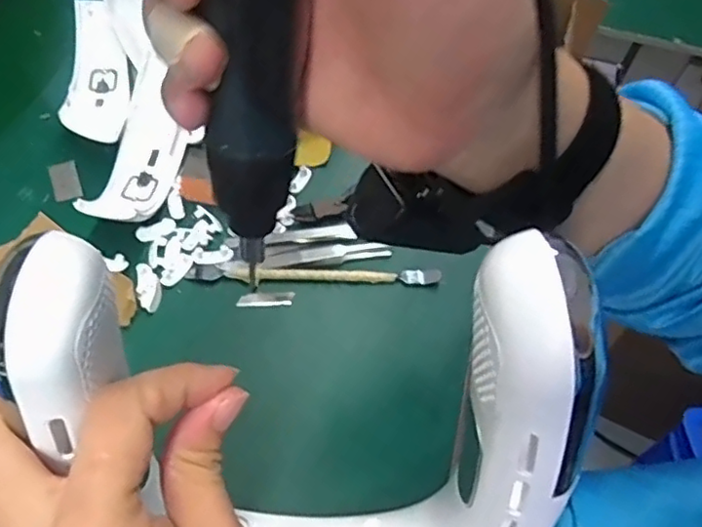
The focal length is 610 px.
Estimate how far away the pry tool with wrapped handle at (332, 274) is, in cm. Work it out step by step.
Edges: (222, 273), (440, 279)
Real size ≈ 15.0 cm
Apparent size = √((440 - 222)² + (279 - 273)²) = 218 px
Distance from the camera = focal length · real size / apparent size = 610 · 15.0 / 218 = 42.0 cm
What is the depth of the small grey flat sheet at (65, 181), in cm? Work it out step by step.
Edges: (60, 162), (70, 200)
Real size ≈ 3.0 cm
Apparent size = √((70 - 60)² + (200 - 162)²) = 39 px
Distance from the camera = focal length · real size / apparent size = 610 · 3.0 / 39 = 46.9 cm
